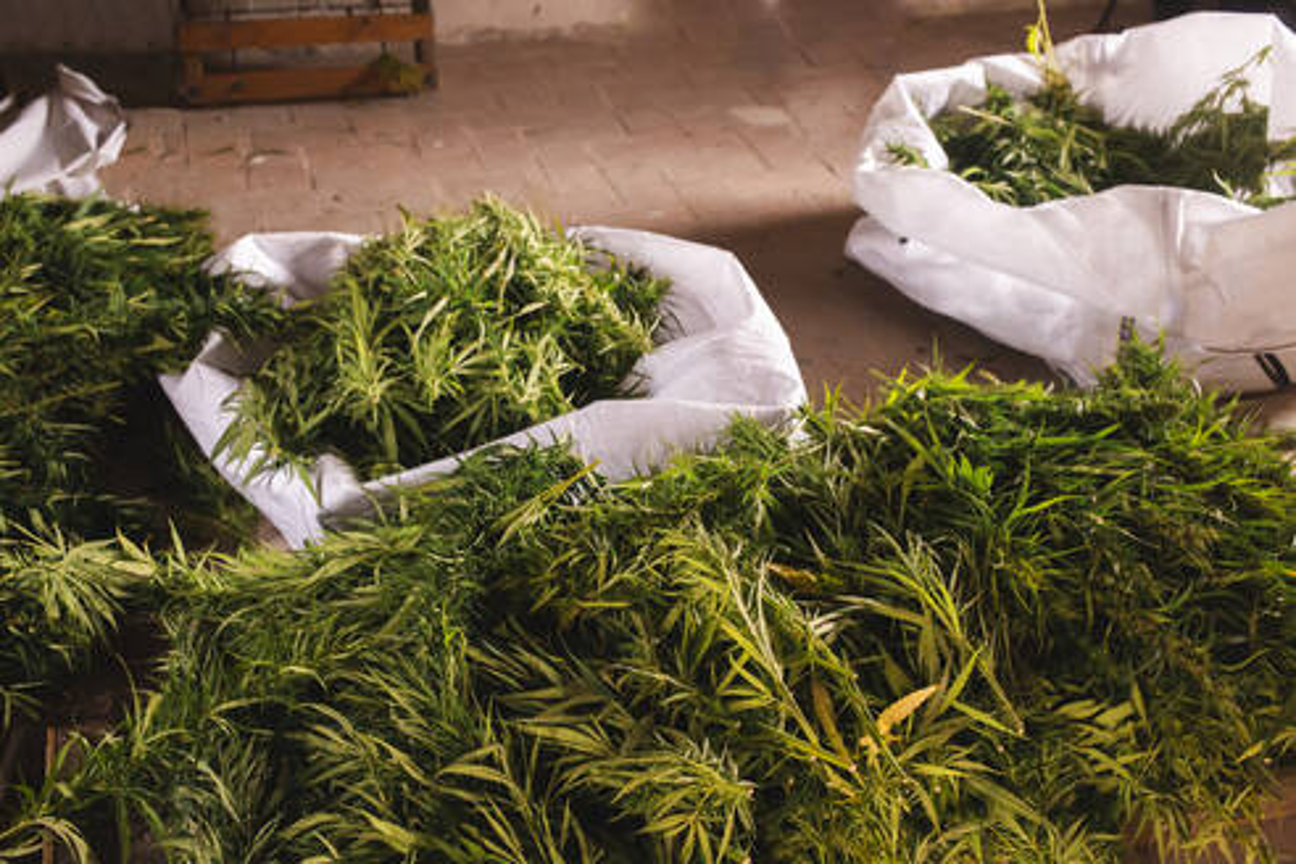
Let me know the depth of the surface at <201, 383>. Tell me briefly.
Estimated at 1.73m.
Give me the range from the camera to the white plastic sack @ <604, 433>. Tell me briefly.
Roughly 1.62m.
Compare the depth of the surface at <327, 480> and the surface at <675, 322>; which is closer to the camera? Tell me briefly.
It's the surface at <327, 480>.
